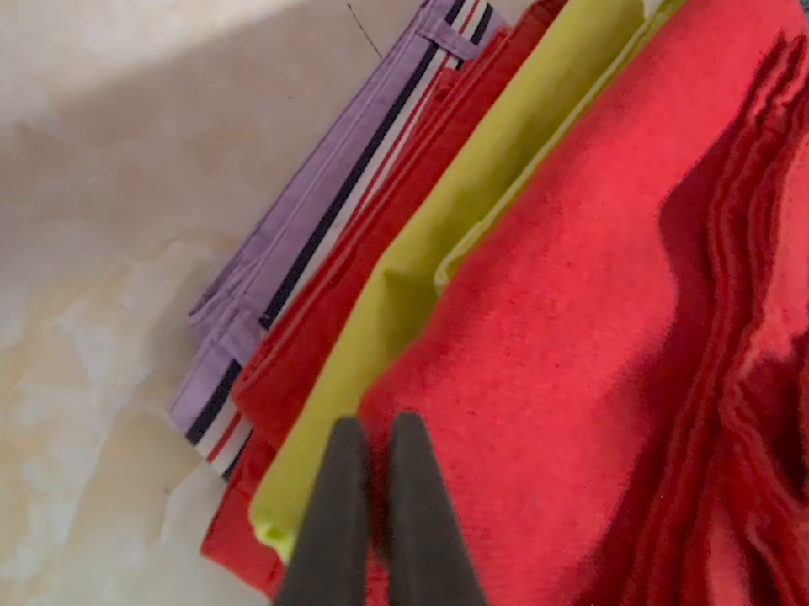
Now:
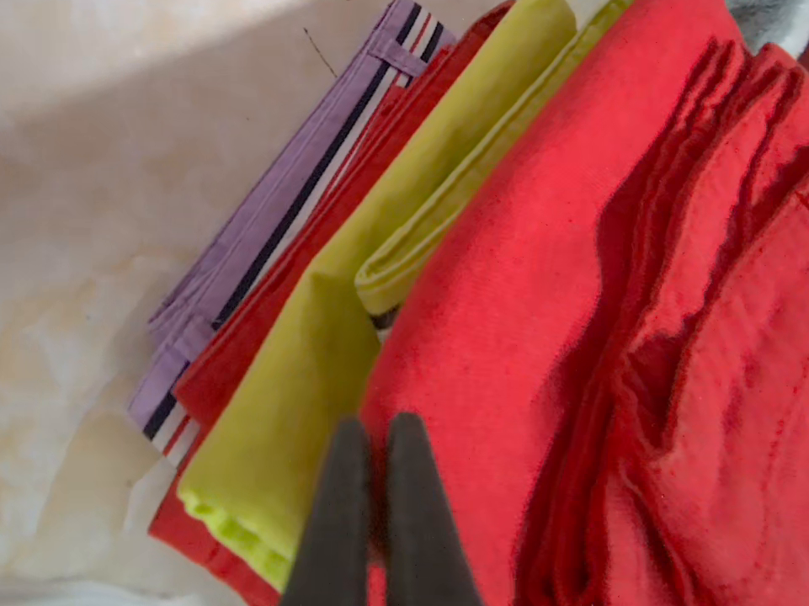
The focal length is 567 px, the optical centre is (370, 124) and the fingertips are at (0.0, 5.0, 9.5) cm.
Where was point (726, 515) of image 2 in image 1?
out of view
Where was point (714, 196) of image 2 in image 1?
[801, 201]
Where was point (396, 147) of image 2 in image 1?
[459, 135]
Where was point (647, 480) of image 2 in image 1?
[791, 544]
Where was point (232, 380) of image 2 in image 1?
[300, 388]
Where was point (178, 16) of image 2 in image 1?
out of view
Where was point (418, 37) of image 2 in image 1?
[468, 18]
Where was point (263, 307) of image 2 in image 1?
[325, 305]
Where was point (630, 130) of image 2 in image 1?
[693, 127]
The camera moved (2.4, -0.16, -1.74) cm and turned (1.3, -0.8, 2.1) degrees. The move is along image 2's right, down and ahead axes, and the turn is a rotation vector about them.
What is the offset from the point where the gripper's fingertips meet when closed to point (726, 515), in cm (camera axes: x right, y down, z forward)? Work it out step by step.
Same point in image 1: out of view, so can't triangulate
Depth by eye ≈ 13.0 cm
Right of the camera ≈ 8.2 cm
Down from the camera ≈ 8.4 cm
Offset = (right, down, depth) - fingertips = (8.2, 8.4, 13.0) - (0.0, 5.0, 9.5) = (8.2, 3.4, 3.5) cm
Between the fingers? no
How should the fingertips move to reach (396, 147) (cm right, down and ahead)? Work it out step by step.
Same point in image 1: (459, 135)
Lens distortion: small
Without the rotation = (459, 135) rotated by (-1.3, 0.8, -2.1) degrees = (468, 144)
Shift in x = 468 - 396 = 72 px
Pixels from centre = 468 - 370 = 98 px
Depth = (focal length * move right - pixels from centre * move ahead) / shift = (567 * 2.4 - 98 * (-1.74)) / 72 = (1360.8 - (-170.52)) / 72 = 1531.32 / 72 = 21.3 cm
Right of the camera = (x - centre x) * depth / focal length = (396 - 370) * 21.3 / 567 = 1.0 cm
Down from the camera = (y - centre y) * depth / focal length = (147 - 124) * 21.3 / 567 = 0.9 cm
Offset = (right, down, depth) - fingertips = (1.0, 0.9, 21.3) - (0.0, 5.0, 9.5) = (1.0, -4.1, 11.8) cm
Between the fingers? no
